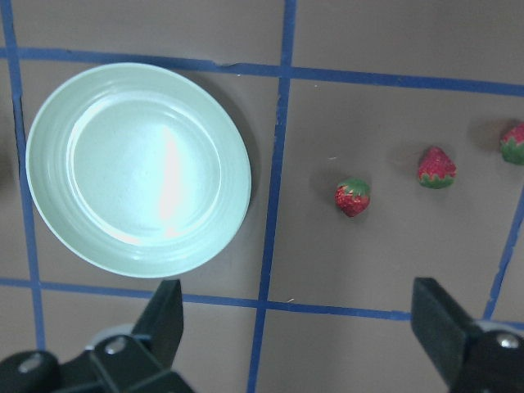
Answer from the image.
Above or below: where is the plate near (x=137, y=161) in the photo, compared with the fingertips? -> above
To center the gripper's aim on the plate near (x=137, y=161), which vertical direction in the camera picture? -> up
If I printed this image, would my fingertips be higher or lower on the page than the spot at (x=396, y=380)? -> higher
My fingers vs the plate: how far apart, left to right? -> left: 0.137 meters
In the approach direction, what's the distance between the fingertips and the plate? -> 0.201 meters
